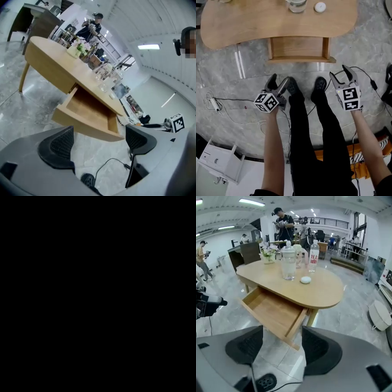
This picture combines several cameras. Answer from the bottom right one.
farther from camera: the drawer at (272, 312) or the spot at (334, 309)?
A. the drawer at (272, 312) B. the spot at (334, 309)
B
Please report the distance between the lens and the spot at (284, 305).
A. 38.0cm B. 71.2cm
A
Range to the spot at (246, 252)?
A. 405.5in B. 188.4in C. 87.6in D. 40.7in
D
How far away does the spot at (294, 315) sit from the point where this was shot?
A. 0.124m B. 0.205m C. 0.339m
C
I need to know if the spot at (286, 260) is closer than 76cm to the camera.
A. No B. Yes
B
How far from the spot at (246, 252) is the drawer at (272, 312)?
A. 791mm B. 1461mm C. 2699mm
B
